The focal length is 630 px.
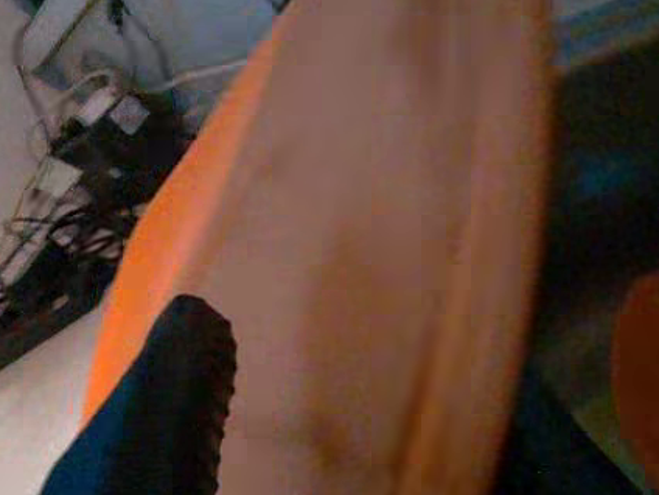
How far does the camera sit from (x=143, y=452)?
6.4 centimetres

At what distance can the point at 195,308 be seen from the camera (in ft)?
0.304

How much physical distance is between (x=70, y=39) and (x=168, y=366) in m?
0.815

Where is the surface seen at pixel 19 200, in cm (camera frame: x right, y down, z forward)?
(-43.5, -6.7, 84.5)

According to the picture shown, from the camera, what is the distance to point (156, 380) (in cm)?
7.5

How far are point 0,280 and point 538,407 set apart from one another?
87.6 cm

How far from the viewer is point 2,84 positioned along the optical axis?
0.843 metres

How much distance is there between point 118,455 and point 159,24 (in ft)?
2.229

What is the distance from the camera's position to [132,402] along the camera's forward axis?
71 millimetres

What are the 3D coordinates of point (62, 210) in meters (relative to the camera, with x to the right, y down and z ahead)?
(-0.339, -0.047, 0.771)

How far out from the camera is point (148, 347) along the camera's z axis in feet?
0.275

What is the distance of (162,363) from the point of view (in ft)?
0.257

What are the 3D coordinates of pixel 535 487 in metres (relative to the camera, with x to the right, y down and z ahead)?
(0.021, 0.025, 0.064)

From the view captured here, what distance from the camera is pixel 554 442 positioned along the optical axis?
67 millimetres

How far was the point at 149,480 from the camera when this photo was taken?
0.202 feet
